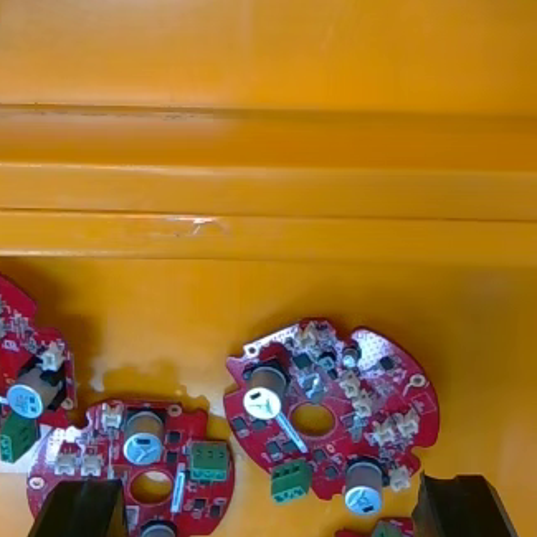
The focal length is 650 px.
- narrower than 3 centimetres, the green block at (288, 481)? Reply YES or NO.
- YES
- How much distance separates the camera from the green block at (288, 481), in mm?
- Roughly 282 millimetres from the viewpoint.
